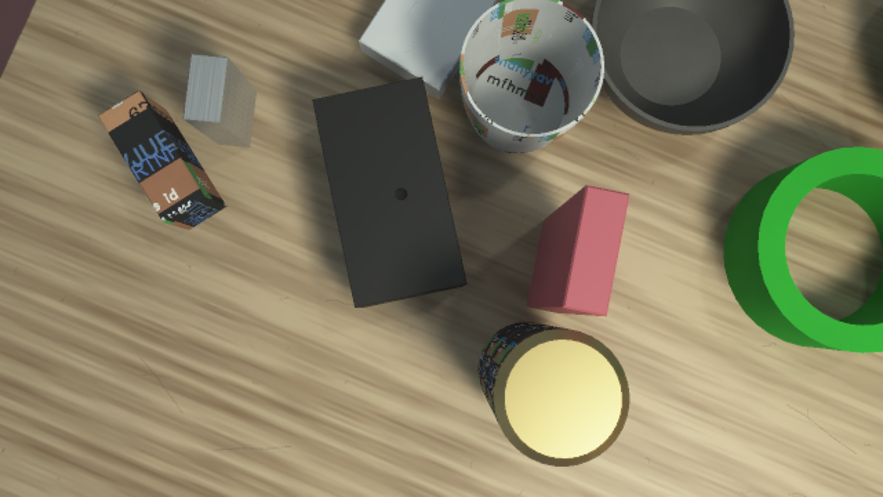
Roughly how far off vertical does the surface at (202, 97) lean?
~90 degrees.

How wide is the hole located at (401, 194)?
~6 millimeters.

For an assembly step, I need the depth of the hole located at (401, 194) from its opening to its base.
~4 millimeters.

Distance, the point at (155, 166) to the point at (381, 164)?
~116 millimeters.

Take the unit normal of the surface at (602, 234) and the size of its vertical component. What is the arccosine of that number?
~0 degrees.

